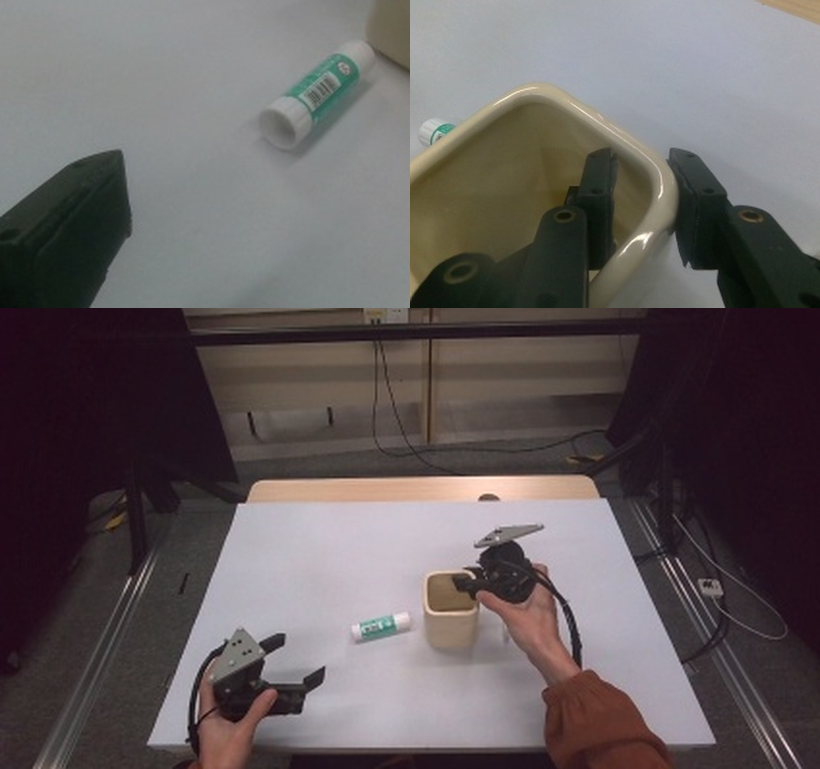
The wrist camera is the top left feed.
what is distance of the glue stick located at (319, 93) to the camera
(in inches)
Its depth is about 7.9 inches.
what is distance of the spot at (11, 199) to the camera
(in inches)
Its depth is about 7.3 inches.
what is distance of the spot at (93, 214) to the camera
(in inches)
Its depth is about 3.1 inches.
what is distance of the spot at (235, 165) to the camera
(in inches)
Its depth is about 7.8 inches.
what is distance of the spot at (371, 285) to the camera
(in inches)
Its depth is about 5.9 inches.
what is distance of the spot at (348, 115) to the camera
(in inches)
Its depth is about 8.8 inches.
